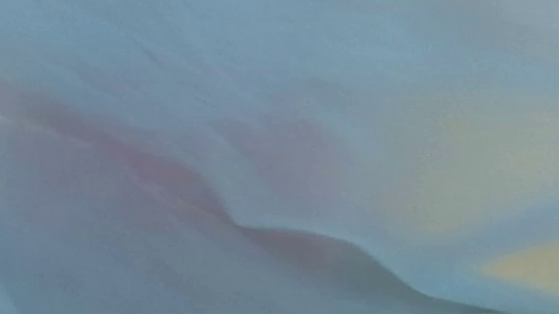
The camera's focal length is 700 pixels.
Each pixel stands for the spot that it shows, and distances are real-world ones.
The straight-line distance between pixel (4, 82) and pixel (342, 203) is 8.9cm.
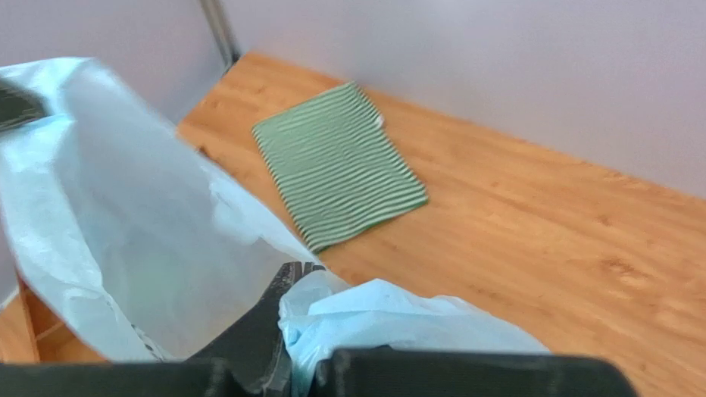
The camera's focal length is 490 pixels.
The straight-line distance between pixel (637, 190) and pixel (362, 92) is 43.9cm.
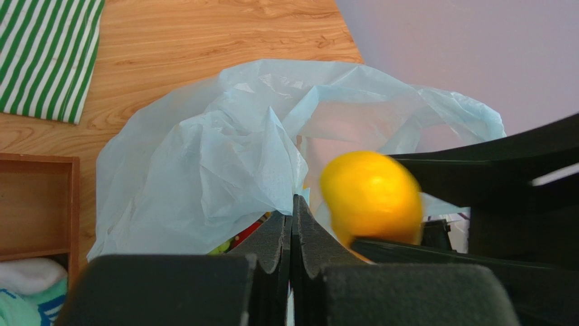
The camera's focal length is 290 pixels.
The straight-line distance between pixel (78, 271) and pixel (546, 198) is 38.0cm.
